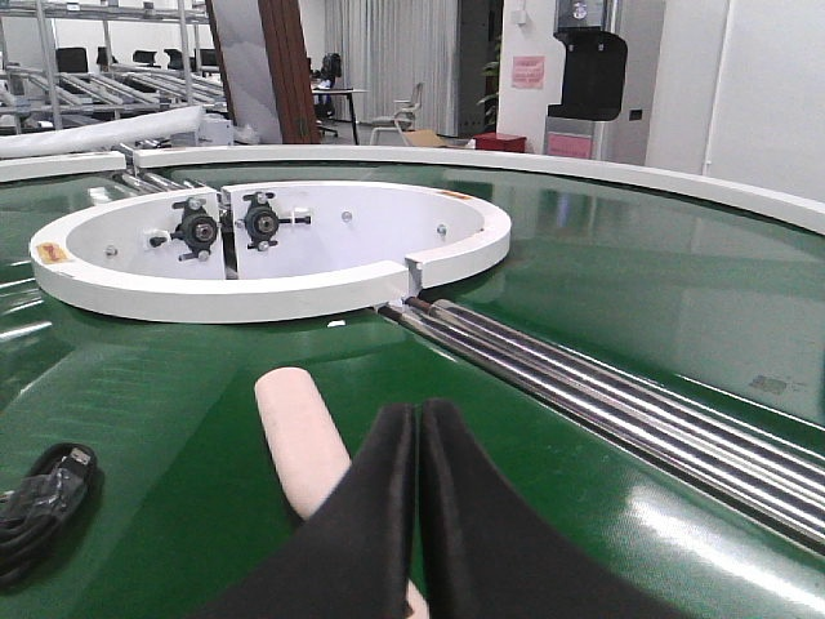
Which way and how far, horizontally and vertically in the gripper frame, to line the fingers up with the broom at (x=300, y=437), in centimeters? Move 5.9 centimeters left and 13.6 centimeters down.
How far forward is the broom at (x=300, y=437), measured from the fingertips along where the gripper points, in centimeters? About 20.3 centimeters along the axis.
